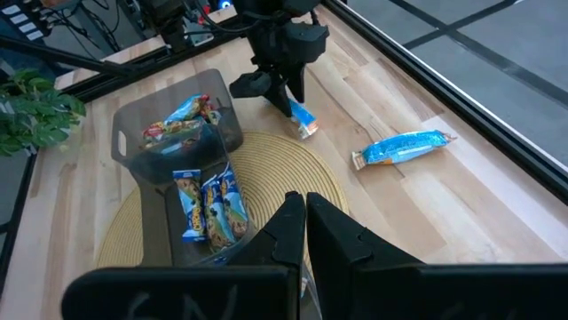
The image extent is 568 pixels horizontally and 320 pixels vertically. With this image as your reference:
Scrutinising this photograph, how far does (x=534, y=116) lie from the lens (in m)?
1.356

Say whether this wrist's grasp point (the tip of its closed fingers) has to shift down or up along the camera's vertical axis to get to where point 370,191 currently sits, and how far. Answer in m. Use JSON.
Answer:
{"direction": "down", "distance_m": 0.027}

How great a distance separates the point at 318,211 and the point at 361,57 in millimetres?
538

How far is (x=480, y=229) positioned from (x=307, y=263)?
0.669ft

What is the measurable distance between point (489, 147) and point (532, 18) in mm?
2050

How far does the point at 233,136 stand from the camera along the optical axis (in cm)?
46.6

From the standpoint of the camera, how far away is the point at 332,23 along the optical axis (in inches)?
25.75

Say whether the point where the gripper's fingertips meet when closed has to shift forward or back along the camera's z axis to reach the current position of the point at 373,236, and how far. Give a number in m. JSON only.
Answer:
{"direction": "back", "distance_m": 0.037}

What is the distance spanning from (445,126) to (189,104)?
1.359 feet

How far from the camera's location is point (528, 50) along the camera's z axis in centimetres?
161.8

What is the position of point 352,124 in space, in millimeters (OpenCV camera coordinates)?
(114, -54, 467)

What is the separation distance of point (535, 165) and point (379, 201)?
0.625 feet

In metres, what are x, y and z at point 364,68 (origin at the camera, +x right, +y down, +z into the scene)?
(0.154, -0.166, 0.539)

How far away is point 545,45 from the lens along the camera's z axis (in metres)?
1.609

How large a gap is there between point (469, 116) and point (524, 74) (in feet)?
5.078

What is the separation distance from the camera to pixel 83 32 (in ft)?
5.046

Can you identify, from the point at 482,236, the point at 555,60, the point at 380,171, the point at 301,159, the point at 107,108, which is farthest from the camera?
the point at 555,60

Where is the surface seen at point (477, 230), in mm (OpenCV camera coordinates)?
(226, 84, 331)

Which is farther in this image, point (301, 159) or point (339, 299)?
point (301, 159)

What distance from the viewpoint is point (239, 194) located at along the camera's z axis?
0.395 meters

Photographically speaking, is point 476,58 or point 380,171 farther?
point 476,58

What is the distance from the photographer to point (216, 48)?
703 mm

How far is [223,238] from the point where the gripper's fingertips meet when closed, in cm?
28.2

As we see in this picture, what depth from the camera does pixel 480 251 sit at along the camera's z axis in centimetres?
31.8

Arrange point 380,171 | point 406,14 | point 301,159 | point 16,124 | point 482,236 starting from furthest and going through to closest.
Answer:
point 406,14 → point 16,124 → point 301,159 → point 380,171 → point 482,236

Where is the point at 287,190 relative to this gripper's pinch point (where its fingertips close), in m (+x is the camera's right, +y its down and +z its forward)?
(-0.002, 0.029, 0.310)
